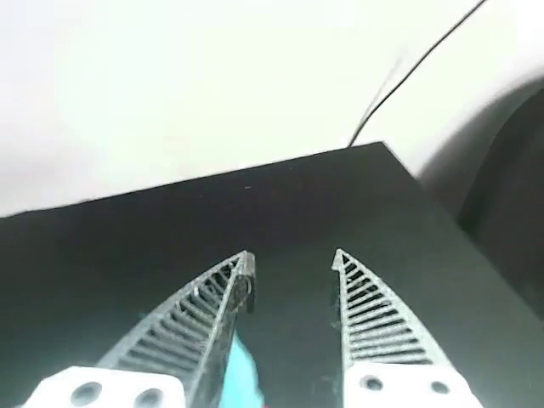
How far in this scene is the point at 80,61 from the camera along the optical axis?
0.847ft

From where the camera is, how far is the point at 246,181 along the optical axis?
412mm

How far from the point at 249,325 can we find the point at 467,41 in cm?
36.8

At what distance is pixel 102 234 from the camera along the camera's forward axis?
0.348 meters

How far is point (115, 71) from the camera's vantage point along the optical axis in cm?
27.4

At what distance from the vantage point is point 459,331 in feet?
1.094

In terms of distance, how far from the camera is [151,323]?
0.306 ft

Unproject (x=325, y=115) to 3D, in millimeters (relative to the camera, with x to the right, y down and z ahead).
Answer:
(62, -89, 412)

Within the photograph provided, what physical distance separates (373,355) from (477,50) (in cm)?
45.5

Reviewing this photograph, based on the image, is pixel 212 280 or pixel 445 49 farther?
pixel 445 49

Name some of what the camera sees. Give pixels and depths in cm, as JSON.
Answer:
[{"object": "turquoise shirt", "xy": [245, 374], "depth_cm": 25.7}]

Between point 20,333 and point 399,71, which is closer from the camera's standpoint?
point 20,333

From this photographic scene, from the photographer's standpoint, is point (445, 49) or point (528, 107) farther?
point (528, 107)

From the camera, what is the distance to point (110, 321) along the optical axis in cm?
30.0

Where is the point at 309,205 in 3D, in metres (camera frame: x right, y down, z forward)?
(0.044, 0.007, 0.402)

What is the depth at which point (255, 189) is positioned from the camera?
405 mm

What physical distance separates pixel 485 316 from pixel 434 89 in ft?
0.856

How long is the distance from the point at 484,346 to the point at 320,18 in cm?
30.5
